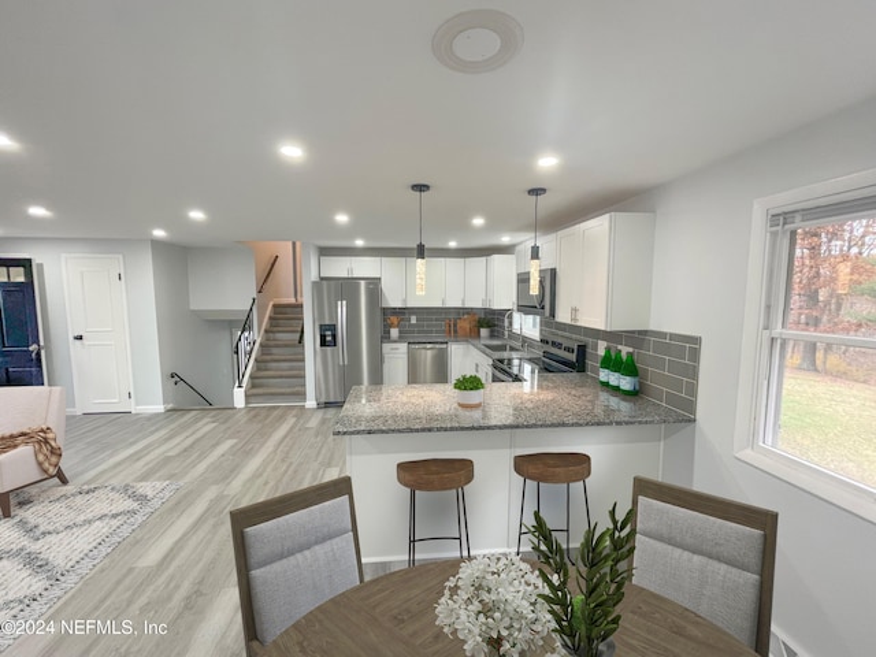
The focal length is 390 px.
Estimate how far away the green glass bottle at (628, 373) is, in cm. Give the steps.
Opposite edges: (629, 351), (629, 395)
True size ≈ 32.1 cm
Apparent size = 395 − 351 = 44 px
Distance = focal length × true size ÷ apparent size = 390 × 32.1 ÷ 44 = 284.5 cm
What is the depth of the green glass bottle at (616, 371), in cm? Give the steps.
Opposite edges: (619, 349), (612, 389)
True size ≈ 31.8 cm
Apparent size = √((619 − 612)² + (389 − 349)²) = 41 px
Distance = focal length × true size ÷ apparent size = 390 × 31.8 ÷ 41 = 302.5 cm
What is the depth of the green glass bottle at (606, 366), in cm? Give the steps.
Opposite edges: (608, 346), (602, 385)
True size ≈ 32.1 cm
Apparent size = √((608 − 602)² + (385 − 346)²) = 39 px
Distance = focal length × true size ÷ apparent size = 390 × 32.1 ÷ 39 = 321.0 cm
